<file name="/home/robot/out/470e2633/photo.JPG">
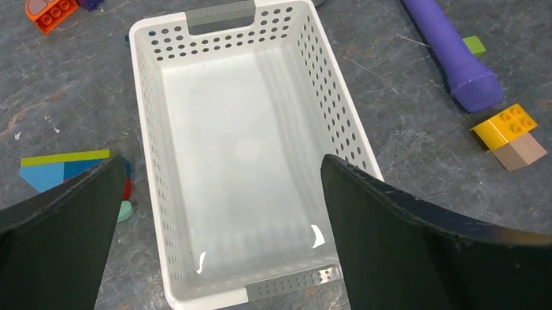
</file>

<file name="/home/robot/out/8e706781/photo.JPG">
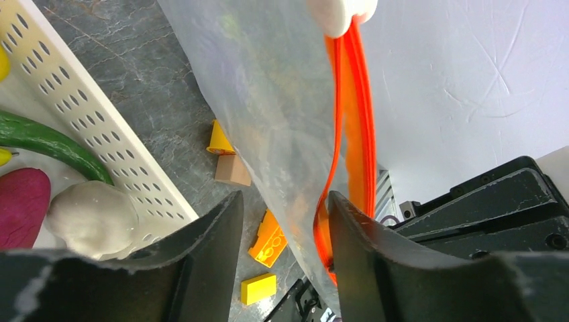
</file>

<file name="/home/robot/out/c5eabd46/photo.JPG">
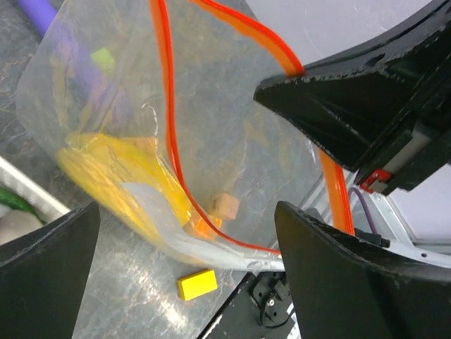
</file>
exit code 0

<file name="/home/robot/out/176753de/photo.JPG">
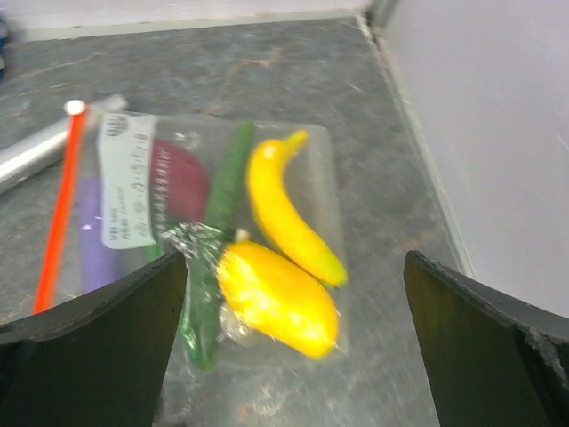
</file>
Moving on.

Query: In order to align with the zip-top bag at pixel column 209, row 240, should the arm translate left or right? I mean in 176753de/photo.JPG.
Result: Left
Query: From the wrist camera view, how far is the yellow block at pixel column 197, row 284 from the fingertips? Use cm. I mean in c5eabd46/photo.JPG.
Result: 28.2 cm
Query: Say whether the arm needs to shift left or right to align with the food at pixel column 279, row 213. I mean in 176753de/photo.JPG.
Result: Left
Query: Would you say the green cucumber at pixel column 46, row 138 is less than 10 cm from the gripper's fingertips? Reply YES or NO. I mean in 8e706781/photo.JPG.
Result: NO
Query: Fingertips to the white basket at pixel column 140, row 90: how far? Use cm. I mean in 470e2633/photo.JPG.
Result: 21.6 cm
